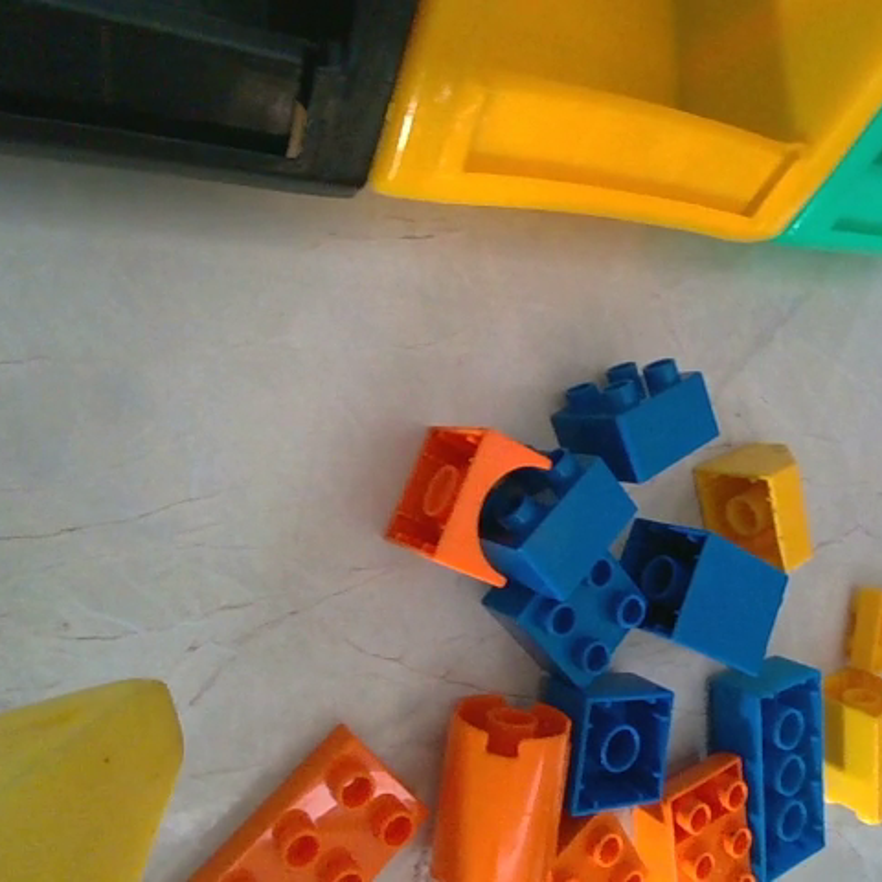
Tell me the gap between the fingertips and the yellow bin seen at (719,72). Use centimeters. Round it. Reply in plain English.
Straight-line range from the fingertips to the yellow bin: 19 cm.
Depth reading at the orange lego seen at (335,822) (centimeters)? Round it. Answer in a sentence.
The depth at the orange lego seen at (335,822) is 17 cm.
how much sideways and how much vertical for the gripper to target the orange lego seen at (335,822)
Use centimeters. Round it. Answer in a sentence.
To aim the arm at the orange lego seen at (335,822), jog it 5 cm to the left and 8 cm down.
